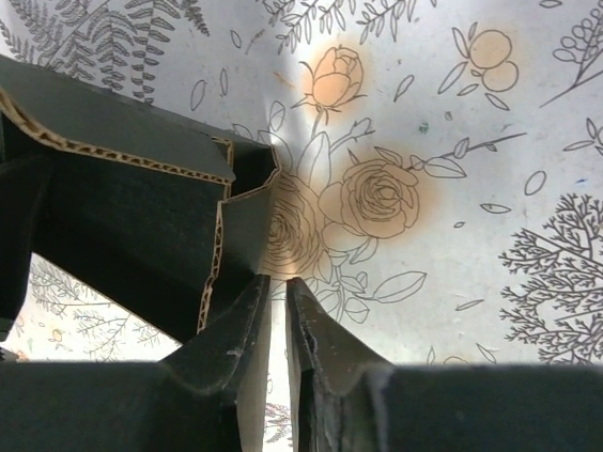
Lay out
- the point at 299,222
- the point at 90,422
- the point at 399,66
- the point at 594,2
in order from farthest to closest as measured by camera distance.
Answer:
the point at 299,222, the point at 399,66, the point at 594,2, the point at 90,422

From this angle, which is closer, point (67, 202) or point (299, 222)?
point (299, 222)

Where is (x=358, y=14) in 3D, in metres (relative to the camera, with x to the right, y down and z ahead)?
(0.017, -0.062, 0.136)

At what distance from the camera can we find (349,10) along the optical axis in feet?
0.451

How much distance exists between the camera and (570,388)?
3.3 cm

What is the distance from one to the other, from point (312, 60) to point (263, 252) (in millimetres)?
66

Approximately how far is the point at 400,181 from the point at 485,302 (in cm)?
4.5

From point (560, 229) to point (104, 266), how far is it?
17.5 centimetres

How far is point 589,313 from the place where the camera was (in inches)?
5.13

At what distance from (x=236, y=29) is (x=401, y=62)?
58 mm

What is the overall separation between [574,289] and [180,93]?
146 mm

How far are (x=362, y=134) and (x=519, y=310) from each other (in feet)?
0.231

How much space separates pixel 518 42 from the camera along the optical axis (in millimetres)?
120

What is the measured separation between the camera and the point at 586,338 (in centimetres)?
13.2

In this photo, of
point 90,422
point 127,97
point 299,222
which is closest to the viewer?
point 90,422

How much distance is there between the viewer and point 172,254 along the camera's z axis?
0.195m

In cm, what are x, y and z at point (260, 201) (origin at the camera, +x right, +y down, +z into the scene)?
(-1.3, -0.8, 14.7)

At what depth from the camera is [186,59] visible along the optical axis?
0.169 meters

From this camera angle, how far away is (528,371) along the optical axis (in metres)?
0.034

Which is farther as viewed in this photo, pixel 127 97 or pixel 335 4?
pixel 127 97

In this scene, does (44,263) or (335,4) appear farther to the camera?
(44,263)

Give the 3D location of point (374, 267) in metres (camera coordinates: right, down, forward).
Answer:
(0.024, 0.014, 0.157)

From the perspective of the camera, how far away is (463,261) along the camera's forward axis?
5.61 inches
